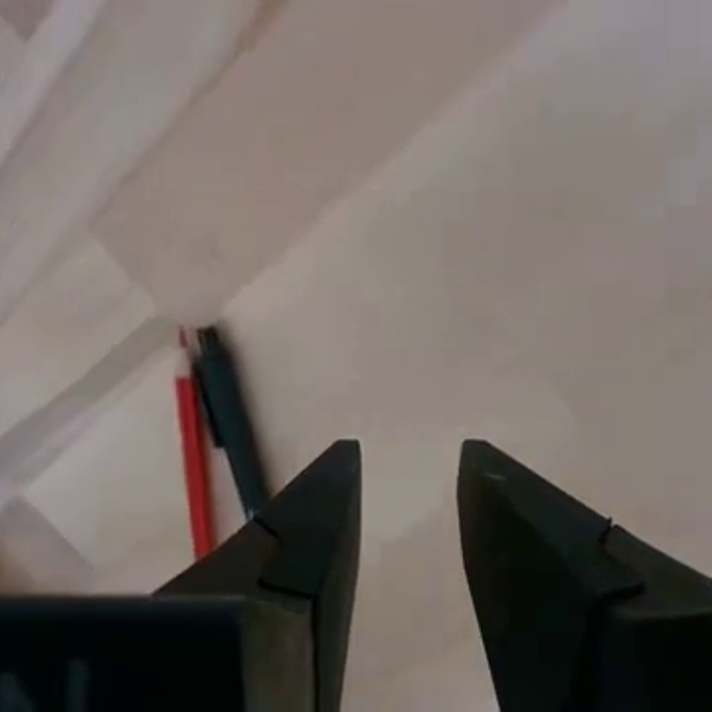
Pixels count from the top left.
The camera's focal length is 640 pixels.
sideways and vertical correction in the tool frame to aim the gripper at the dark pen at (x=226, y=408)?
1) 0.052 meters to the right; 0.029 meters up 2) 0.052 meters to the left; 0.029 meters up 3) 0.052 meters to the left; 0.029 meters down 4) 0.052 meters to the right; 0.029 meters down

3) 0.052 meters to the left; 0.029 meters down

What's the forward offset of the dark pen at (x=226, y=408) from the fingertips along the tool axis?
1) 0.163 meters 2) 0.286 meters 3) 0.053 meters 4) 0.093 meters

4) 0.093 meters

